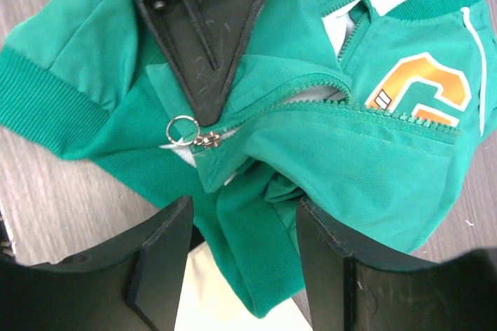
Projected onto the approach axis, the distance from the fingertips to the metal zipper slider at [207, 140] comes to 5.7 cm.
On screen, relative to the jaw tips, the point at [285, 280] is lower.
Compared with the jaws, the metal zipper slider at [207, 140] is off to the left.
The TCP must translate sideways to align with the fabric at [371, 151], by 7.1 cm to the right.
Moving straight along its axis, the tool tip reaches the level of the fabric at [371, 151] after 3.1 cm.
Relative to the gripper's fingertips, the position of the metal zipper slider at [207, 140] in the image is higher.
